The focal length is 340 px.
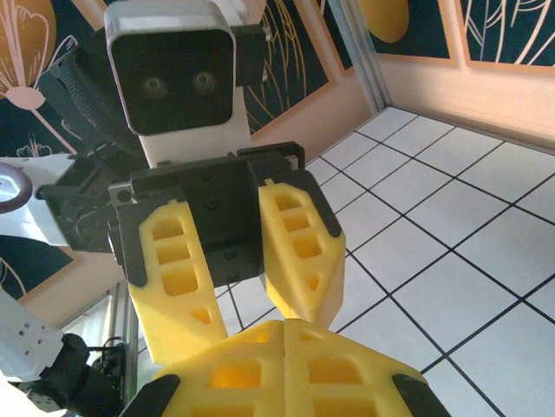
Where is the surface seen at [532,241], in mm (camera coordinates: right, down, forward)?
(298, 35, 395)

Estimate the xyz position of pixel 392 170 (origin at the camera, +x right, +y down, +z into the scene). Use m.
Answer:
(0.207, -0.074, 0.615)

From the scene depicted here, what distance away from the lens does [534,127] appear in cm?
49.7

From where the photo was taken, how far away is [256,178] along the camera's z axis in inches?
5.79

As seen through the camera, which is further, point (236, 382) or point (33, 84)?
point (33, 84)

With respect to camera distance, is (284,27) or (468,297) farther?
(284,27)

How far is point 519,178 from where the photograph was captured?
46.6 cm

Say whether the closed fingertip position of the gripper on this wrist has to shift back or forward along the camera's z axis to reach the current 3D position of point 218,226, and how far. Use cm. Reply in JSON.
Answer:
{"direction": "forward", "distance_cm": 7.3}

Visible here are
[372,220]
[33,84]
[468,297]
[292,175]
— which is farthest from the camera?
[33,84]

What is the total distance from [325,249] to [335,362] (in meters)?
0.06

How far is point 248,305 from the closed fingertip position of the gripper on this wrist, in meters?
0.48

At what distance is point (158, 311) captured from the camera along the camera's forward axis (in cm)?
10.4

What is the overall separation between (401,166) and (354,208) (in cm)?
11.7

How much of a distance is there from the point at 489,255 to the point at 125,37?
0.44 metres

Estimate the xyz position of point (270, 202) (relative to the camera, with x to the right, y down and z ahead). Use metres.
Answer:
(-0.003, -0.004, 0.138)

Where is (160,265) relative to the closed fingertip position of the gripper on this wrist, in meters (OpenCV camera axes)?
(-0.041, -0.017, 0.022)

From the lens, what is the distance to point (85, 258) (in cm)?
76.6

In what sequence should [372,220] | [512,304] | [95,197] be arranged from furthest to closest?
[372,220]
[512,304]
[95,197]

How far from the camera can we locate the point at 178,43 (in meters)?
0.12

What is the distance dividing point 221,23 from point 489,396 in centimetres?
37.5

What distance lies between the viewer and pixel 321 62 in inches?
29.54

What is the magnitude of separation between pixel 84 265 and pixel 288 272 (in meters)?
0.80

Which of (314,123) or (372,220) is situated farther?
(314,123)

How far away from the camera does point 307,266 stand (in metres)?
0.12

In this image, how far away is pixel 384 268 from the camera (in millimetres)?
474

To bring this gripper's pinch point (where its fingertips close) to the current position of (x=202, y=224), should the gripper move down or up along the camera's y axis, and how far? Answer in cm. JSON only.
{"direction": "up", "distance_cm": 2.9}

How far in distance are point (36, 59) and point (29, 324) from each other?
44.5cm
